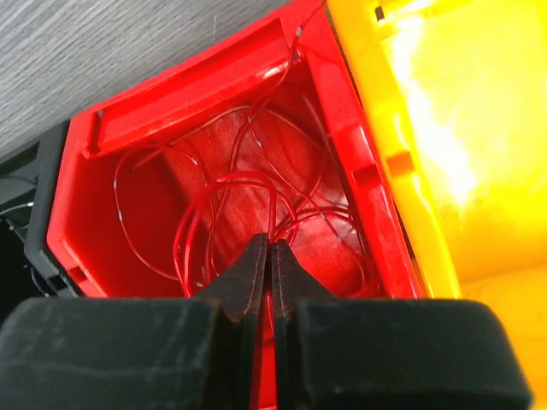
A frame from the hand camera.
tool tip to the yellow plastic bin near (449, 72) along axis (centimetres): 6.0
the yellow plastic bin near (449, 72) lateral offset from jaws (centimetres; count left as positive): -8.1
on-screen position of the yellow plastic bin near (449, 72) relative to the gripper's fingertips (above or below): above
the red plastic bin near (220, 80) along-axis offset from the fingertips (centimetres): 3.3
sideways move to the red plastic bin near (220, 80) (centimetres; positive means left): 1.7
